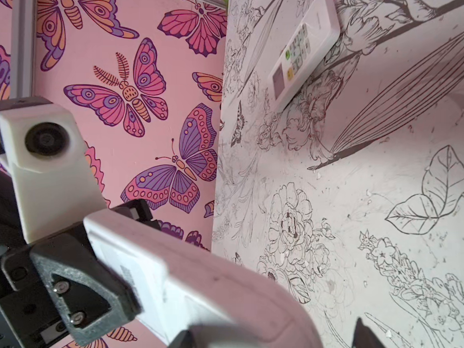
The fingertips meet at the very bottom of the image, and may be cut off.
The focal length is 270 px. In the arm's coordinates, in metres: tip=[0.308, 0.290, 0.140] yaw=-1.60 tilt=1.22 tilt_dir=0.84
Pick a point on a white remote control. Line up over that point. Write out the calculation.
White remote control: at (318, 33)
Going straight down, the gripper lands at: (269, 343)
Offset right in the image ≈ -0.105 m, ignoring height (the point only appears right of the landing spot because of the viewpoint)
Offset up in the image ≈ 0.228 m
Image right, in the arm's axes = (cos(yaw), sin(yaw)) = (cos(-1.60), sin(-1.60)) = (-0.029, -1.000)
Image up, in the arm's axes = (-sin(yaw), cos(yaw)) = (1.000, -0.029)
Move = offset right × image right + offset up × image up = -0.105 × (-0.029, -1.000) + 0.228 × (1.000, -0.029) = (0.231, 0.098) m
New position = tip + move = (0.308, 0.290) + (0.231, 0.098) = (0.539, 0.388) m
Length of the move = √(0.231² + 0.098²) = 0.251 m
Lined up already (within 0.02 m)? 0.251 ≥ 0.02, so no
